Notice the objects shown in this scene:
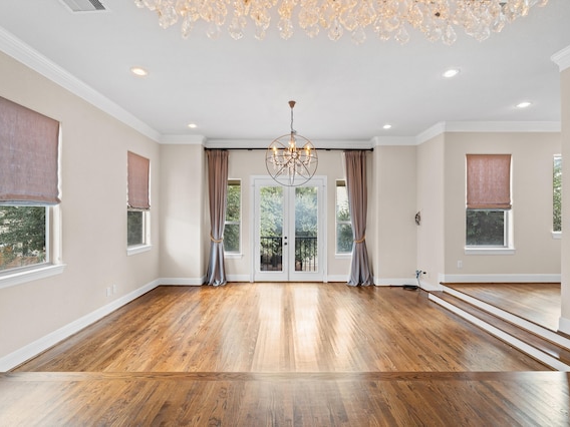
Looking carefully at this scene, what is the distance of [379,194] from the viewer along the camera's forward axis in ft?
20.2

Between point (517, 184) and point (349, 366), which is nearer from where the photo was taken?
point (349, 366)

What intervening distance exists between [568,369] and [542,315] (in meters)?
1.18

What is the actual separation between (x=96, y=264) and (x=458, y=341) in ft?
14.6

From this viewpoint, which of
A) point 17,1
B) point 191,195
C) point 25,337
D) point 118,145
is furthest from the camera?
point 191,195

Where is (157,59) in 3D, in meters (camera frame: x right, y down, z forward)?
(-1.26, -1.51, 3.13)

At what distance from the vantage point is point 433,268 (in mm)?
5589

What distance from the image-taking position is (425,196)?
5.82 metres

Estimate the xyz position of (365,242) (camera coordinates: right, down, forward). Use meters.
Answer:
(1.64, 0.58, 6.44)

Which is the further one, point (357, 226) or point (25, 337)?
point (357, 226)

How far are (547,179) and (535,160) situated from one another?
0.38 metres

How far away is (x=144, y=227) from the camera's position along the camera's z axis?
574cm

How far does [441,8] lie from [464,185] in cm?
425

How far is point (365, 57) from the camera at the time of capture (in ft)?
10.0

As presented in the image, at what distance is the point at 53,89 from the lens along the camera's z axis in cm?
336

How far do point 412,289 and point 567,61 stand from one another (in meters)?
4.06

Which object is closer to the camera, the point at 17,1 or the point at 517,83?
the point at 17,1

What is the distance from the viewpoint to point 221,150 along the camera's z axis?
6.37 metres

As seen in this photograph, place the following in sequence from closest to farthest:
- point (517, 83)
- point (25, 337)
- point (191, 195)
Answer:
point (25, 337), point (517, 83), point (191, 195)

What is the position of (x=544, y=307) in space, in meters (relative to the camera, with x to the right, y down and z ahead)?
(3.22, 1.16, 3.92)

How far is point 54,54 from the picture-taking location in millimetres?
3040

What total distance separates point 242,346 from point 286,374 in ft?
5.49

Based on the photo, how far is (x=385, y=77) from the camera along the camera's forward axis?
11.5ft
